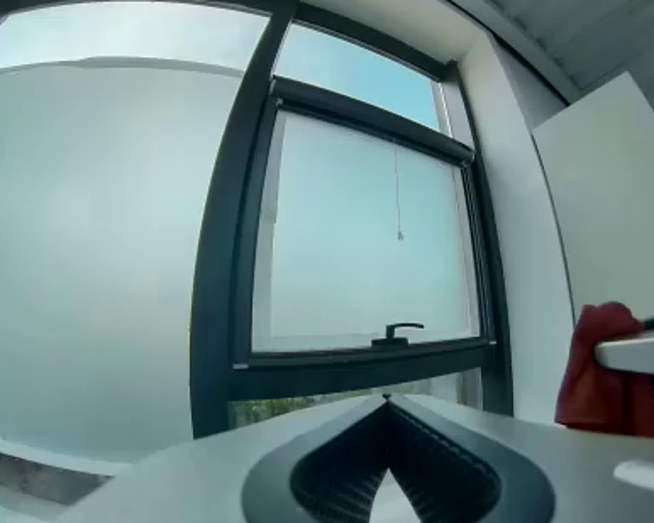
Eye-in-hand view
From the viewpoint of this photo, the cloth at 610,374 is 11.5 cm away.
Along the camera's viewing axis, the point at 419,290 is 82.2 cm out.
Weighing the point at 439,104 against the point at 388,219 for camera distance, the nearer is the point at 388,219.
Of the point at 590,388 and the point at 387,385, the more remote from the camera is the point at 387,385.
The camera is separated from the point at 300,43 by 97.8 cm.
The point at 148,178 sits 64.6 cm from the camera.
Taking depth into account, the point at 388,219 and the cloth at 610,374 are 78.6 cm apart.
